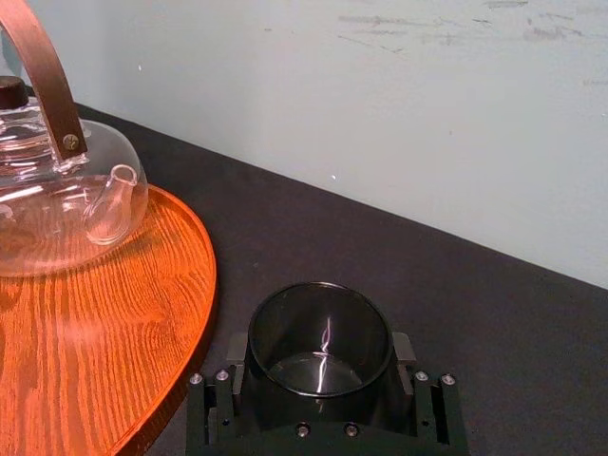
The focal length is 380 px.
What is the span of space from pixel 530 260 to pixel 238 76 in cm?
34.1

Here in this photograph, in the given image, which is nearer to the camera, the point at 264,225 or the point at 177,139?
the point at 264,225

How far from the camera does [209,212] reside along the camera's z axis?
359 millimetres

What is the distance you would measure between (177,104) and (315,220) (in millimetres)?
261

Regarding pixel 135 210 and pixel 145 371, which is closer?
pixel 145 371

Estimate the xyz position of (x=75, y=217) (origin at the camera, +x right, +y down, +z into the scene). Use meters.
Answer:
(-0.155, -0.011, 0.250)

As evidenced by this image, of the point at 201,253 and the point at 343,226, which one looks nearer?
the point at 201,253

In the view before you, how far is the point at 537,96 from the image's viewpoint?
0.882ft

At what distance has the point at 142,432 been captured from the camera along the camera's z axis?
17.8cm

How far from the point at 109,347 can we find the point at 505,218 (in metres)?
0.318

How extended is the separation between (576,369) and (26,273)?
1.217 ft

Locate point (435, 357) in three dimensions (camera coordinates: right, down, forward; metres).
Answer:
(0.082, 0.078, 0.236)

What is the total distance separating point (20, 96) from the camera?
24.9 cm

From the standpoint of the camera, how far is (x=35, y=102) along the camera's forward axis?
26.3cm

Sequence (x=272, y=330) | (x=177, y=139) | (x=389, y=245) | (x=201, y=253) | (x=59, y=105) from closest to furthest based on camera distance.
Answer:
1. (x=272, y=330)
2. (x=59, y=105)
3. (x=201, y=253)
4. (x=389, y=245)
5. (x=177, y=139)

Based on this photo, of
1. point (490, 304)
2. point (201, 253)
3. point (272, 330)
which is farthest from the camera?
point (201, 253)

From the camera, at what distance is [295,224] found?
349 millimetres

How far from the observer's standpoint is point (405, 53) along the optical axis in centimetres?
30.4

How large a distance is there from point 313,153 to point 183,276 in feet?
0.636

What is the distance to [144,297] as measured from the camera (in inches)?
10.23

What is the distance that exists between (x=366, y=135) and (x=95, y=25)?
0.402 meters

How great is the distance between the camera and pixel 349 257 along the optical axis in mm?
313

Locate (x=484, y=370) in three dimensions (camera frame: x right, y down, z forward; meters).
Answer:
(0.110, 0.084, 0.230)
